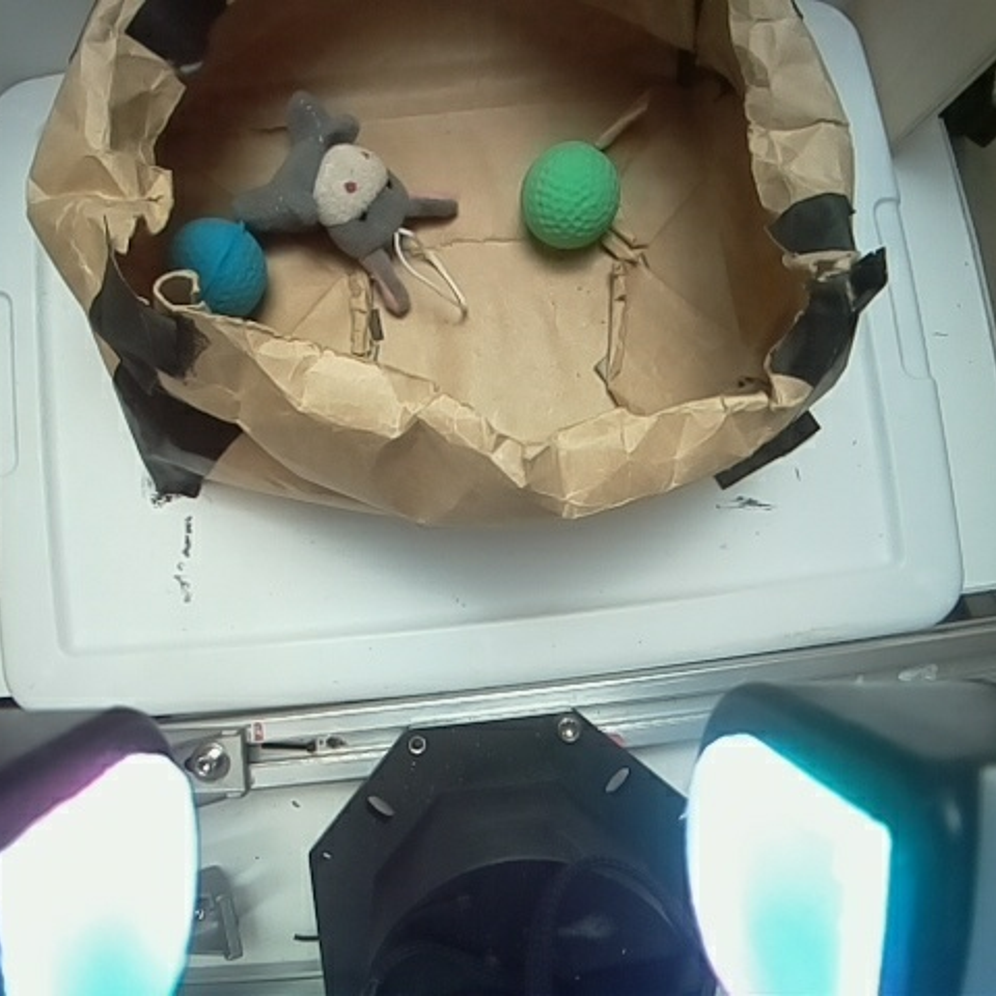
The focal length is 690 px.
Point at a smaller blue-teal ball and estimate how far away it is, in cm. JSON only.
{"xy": [218, 262], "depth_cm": 26.5}
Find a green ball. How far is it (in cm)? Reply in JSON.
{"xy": [573, 198], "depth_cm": 26.9}
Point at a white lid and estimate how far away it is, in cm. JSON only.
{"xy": [411, 602], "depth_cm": 27.8}
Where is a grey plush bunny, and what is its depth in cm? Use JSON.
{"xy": [330, 187], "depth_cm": 26.1}
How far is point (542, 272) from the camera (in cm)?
29.2
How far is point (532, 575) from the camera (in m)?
0.277
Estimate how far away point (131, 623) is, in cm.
28.1
